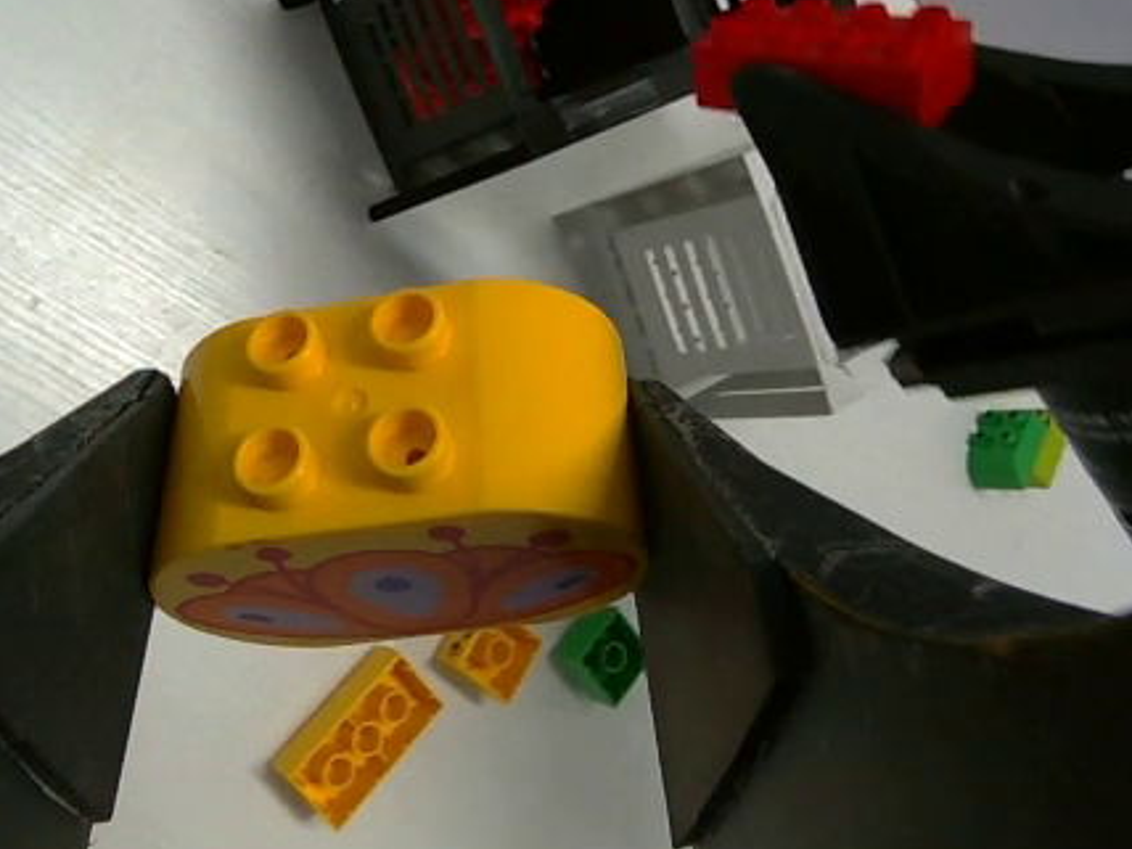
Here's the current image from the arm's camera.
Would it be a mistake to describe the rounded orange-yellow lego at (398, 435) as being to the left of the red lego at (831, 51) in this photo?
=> no
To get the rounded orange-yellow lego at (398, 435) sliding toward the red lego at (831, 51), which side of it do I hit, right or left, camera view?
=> left
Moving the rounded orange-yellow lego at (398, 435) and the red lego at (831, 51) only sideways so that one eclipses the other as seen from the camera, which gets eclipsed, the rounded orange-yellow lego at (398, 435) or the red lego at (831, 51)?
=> the red lego
